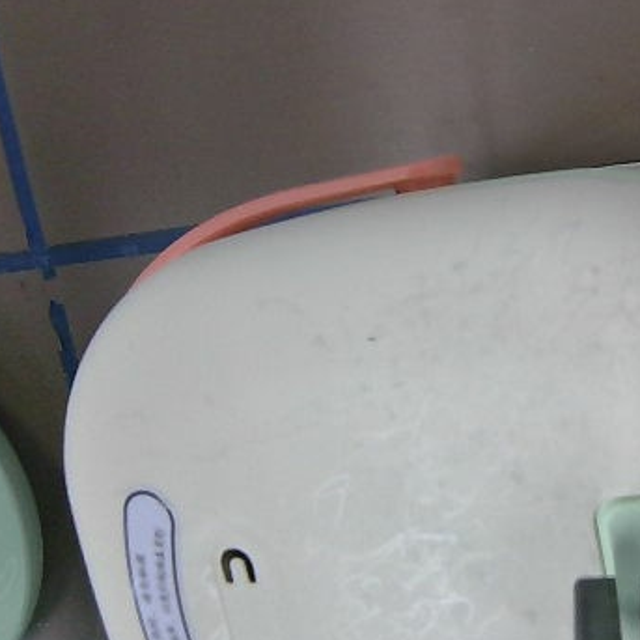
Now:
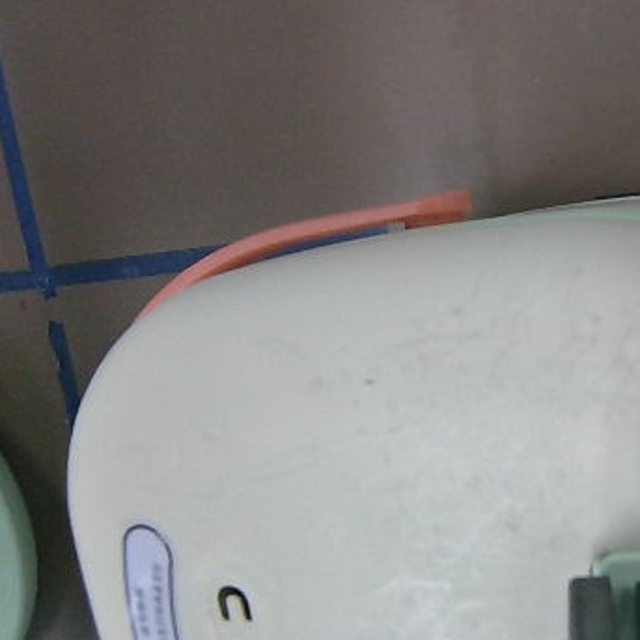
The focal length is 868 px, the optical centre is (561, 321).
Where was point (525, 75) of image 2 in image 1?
[519, 45]
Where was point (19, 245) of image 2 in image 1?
[18, 226]
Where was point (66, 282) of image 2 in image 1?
[65, 262]
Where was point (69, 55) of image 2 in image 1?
[64, 33]
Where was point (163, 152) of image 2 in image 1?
[159, 129]
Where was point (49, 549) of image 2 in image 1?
[53, 529]
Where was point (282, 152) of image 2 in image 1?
[277, 127]
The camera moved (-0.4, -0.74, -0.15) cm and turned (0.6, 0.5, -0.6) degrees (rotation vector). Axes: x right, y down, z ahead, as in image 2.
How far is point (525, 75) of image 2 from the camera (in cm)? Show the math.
Same point in image 1: (519, 45)
Lens distortion: small
Corrected for the turn = (519, 45) rotated by (-0.6, -0.5, 0.6) degrees = (514, 54)
Disparity in y = 54 − 75 = -21 px
Pixels from centre = 54 − 321 = -267 px
Depth = (focal length × move down − pixels from centre × move ahead) ÷ disparity = (868 × (-0.74) − (-267) × (-0.15)) ÷ (-21) = (-642.32 − 40.05) ÷ (-21) = -682.37 ÷ (-21) = 32.5 cm
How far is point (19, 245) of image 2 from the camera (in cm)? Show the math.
Same point in image 1: (18, 226)
Lens distortion: small
Corrected for the turn = (18, 226) rotated by (-0.6, -0.5, 0.6) degrees = (9, 229)
Disparity in y = 229 − 245 = -16 px
Pixels from centre = 229 − 321 = -92 px
Depth = (focal length × move down − pixels from centre × move ahead) ÷ disparity = (868 × (-0.74) − (-92) × (-0.15)) ÷ (-16) = (-642.32 − 13.8) ÷ (-16) = -656.12 ÷ (-16) = 41.0 cm
